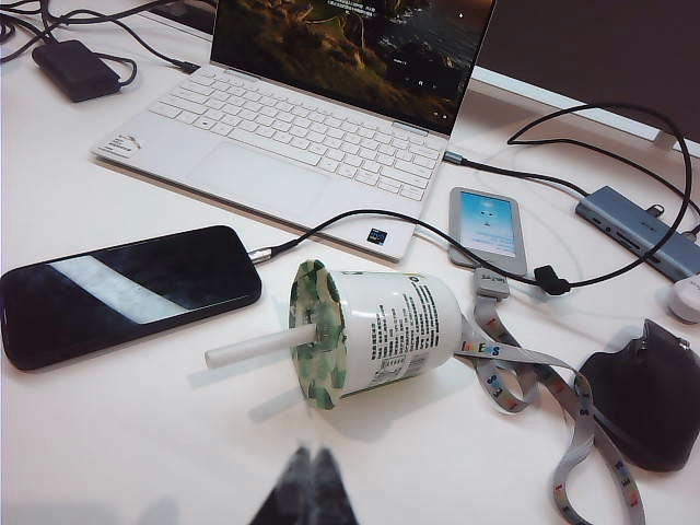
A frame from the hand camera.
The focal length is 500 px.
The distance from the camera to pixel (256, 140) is 496 mm.
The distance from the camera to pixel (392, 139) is 535 mm.
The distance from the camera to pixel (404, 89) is 550 mm.
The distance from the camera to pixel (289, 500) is 81 mm.
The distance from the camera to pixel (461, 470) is 305 mm.
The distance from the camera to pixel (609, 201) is 502 mm.
